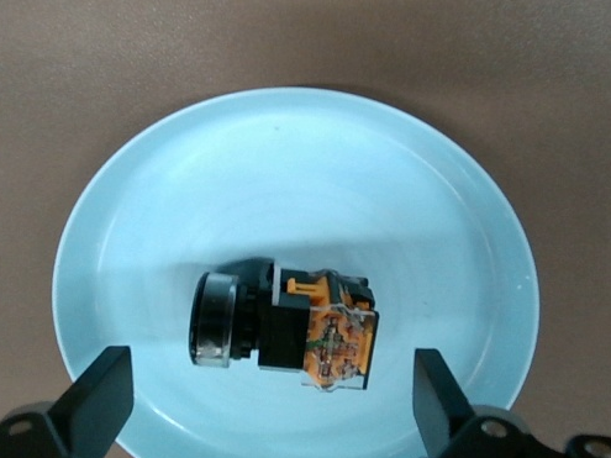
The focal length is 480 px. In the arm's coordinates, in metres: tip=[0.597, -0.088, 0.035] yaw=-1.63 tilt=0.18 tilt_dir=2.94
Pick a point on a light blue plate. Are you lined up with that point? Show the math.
Light blue plate: pixel (307, 178)
Spot straight below the gripper: (274, 361)
Gap right in the image ≈ 0.013 m
Gap up in the image ≈ 0.062 m
Image right, in the arm's axes = (cos(yaw), sin(yaw)) = (cos(-1.63), sin(-1.63)) = (-0.059, -0.998)
Image up, in the arm's axes = (-sin(yaw), cos(yaw)) = (0.998, -0.059)
Move = gap right × image right + gap up × image up = 0.013 × (-0.059, -0.998) + 0.062 × (0.998, -0.059) = (0.061, -0.017) m
Goal = tip + move = (0.597, -0.088) + (0.061, -0.017) = (0.658, -0.105) m
Length of the move = √(0.061² + (-0.017)²) = 0.063 m
Lined up (within 0.02 m)? 0.063 ≥ 0.02, so no
